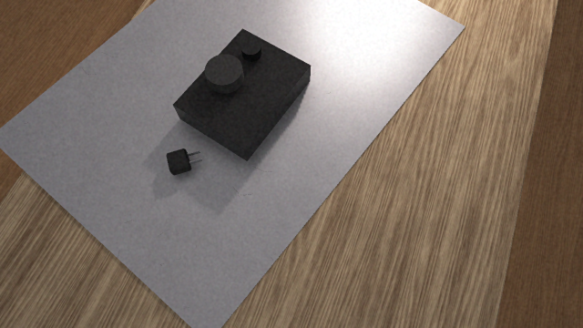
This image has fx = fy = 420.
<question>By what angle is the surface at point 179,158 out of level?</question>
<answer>0°.</answer>
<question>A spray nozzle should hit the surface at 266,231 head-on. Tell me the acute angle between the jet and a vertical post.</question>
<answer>0°.</answer>
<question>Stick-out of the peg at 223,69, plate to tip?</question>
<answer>2 cm.</answer>
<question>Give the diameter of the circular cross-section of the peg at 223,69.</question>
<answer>5 cm.</answer>
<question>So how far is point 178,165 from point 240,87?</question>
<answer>13 cm.</answer>
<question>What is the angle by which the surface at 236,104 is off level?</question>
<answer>0°.</answer>
